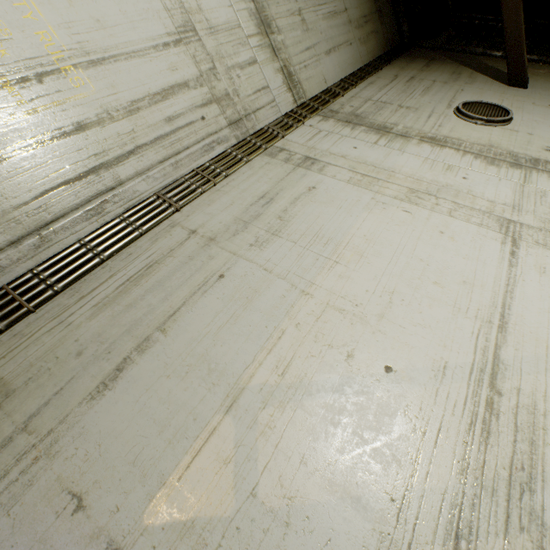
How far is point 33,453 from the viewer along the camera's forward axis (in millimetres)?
1466

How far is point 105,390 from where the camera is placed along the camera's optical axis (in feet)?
5.49

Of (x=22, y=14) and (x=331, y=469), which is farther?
(x=22, y=14)

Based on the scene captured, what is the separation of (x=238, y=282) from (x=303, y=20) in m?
5.06

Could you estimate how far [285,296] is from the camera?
6.98 feet

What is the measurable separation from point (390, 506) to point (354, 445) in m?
0.28

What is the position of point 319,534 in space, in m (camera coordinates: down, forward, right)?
(1.20, 1.27, 0.20)

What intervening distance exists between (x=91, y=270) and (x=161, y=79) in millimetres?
2213

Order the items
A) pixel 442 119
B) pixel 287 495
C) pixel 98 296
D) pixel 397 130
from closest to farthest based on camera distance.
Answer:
pixel 287 495 → pixel 98 296 → pixel 397 130 → pixel 442 119

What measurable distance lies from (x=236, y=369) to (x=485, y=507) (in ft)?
4.69

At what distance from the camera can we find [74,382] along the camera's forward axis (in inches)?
67.0

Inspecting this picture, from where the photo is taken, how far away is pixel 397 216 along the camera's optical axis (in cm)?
275

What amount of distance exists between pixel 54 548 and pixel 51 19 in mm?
3694

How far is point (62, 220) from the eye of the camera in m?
2.36

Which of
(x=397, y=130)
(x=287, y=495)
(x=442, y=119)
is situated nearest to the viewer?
(x=287, y=495)

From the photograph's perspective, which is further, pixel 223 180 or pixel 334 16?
pixel 334 16

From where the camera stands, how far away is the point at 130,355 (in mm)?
1817

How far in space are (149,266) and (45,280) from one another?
75 cm

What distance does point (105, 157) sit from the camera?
260cm

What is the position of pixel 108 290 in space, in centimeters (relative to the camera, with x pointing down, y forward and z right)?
(12, 216, -131)

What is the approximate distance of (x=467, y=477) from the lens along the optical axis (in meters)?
1.41

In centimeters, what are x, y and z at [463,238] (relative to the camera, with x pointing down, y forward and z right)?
(-34, 255, 175)
